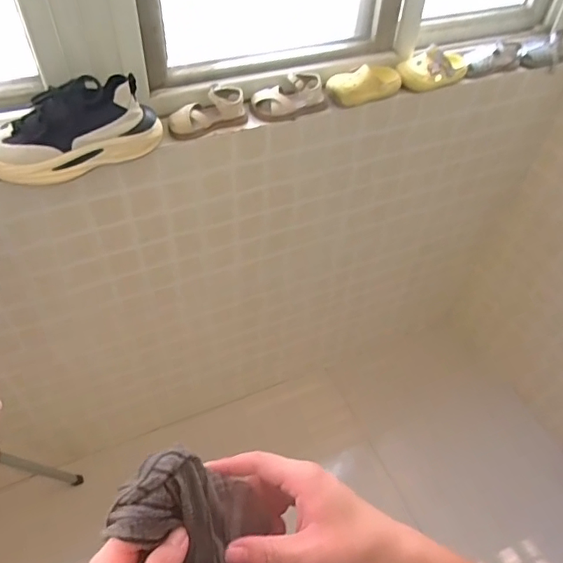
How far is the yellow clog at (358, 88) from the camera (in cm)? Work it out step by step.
Edge pixels: (327, 94), (399, 74)
Actual size ≈ 16.1 cm
Apparent size = sqrt((399 - 327)^2 + (94 - 74)^2) = 75 px
Focal length ≈ 500 px
Depth = focal length * actual size / apparent size = 500 * 16.1 / 75 = 107.3 cm
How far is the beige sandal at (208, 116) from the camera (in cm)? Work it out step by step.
Edge pixels: (167, 121), (243, 100)
Actual size ≈ 15.5 cm
Apparent size = sqrt((243 - 167)^2 + (121 - 100)^2) = 79 px
Depth = focal length * actual size / apparent size = 500 * 15.5 / 79 = 98.1 cm
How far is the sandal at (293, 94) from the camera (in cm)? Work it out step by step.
Edge pixels: (250, 109), (322, 86)
Actual size ≈ 15.6 cm
Apparent size = sqrt((322 - 250)^2 + (109 - 86)^2) = 76 px
Depth = focal length * actual size / apparent size = 500 * 15.6 / 76 = 102.6 cm
